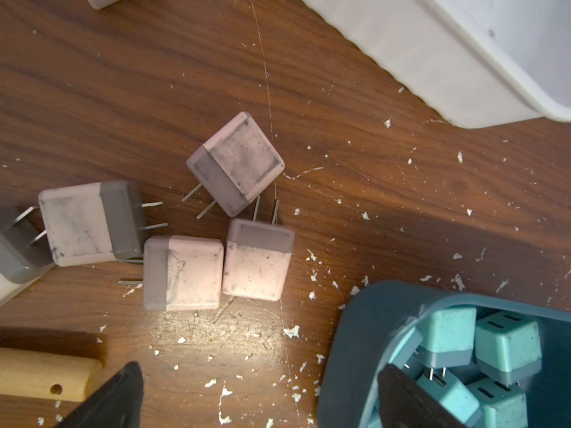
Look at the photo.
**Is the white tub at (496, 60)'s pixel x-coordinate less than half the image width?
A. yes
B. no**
B.

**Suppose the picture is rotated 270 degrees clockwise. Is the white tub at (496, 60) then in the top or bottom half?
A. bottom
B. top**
B.

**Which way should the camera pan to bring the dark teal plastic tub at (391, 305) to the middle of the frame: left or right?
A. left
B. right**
B.

